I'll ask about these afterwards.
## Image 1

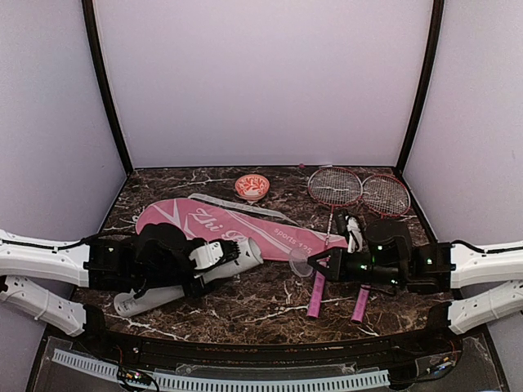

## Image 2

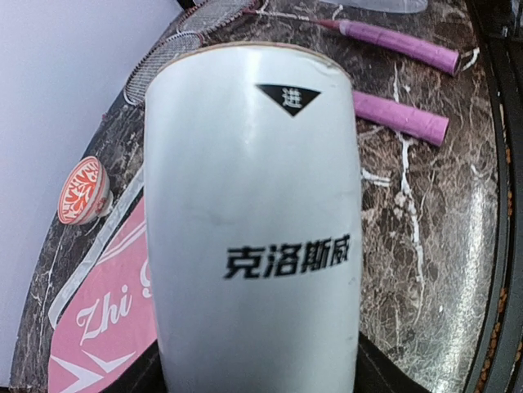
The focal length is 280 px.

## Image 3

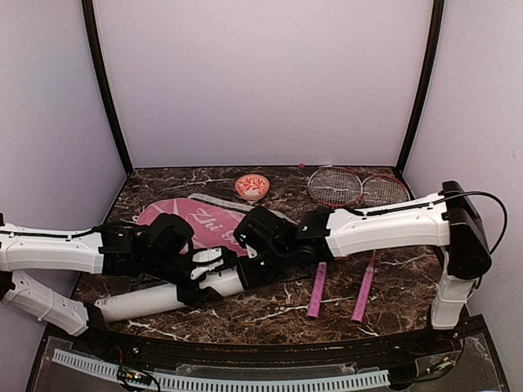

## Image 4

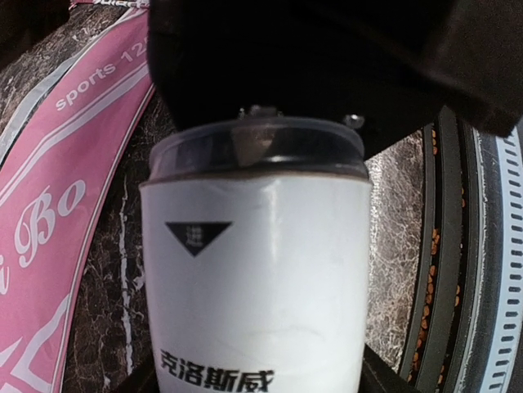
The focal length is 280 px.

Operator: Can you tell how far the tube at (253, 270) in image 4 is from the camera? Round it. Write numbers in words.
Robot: five centimetres
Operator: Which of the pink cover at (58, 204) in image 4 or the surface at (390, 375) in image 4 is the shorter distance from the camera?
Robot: the surface at (390, 375) in image 4
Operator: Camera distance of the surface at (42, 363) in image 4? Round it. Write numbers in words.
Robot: seventeen centimetres
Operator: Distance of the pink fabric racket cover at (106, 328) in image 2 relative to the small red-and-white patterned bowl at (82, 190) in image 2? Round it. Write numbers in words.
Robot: twenty-four centimetres
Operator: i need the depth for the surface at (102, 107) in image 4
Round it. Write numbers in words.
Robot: twenty-three centimetres
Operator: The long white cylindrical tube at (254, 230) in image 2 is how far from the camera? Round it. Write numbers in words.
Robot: six centimetres
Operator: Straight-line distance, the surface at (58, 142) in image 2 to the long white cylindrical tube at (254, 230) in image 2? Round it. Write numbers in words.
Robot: sixty-four centimetres
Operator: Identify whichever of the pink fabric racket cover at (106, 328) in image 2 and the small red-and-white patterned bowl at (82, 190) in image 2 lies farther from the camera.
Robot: the small red-and-white patterned bowl
